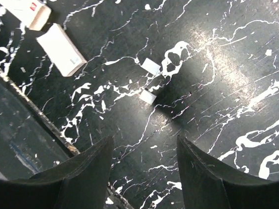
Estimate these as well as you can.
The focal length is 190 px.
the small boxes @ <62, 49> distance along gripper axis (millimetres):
122
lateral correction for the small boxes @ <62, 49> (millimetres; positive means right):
-97
